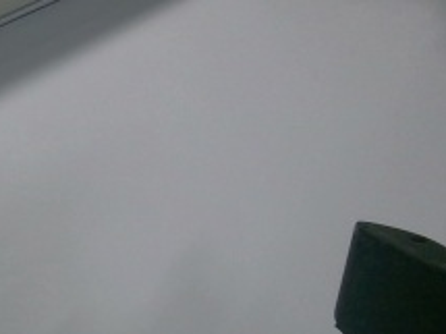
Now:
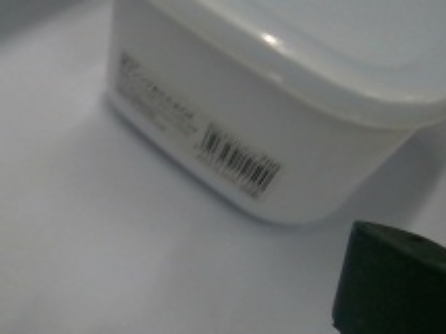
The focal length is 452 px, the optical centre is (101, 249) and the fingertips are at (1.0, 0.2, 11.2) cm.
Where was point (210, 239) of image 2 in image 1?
[226, 247]
